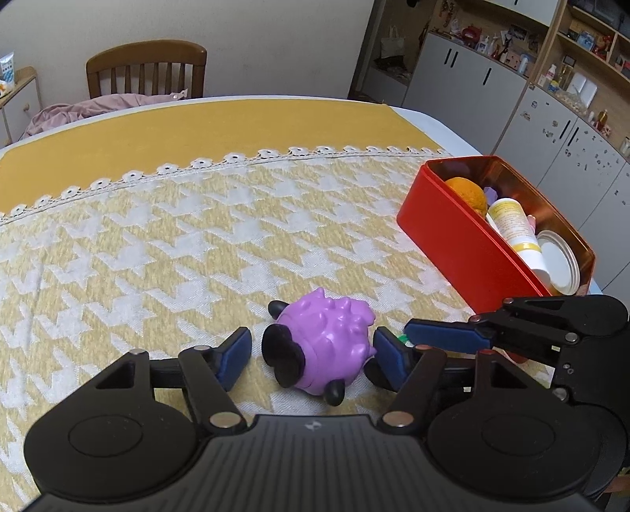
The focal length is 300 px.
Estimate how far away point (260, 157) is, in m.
0.289
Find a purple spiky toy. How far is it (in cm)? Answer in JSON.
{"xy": [326, 338], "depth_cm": 13.0}
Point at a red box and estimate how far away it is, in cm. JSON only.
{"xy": [452, 244], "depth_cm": 21.9}
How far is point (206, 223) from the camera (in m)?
0.220
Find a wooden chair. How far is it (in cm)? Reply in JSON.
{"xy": [145, 54], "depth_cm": 63.9}
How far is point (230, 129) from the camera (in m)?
0.320
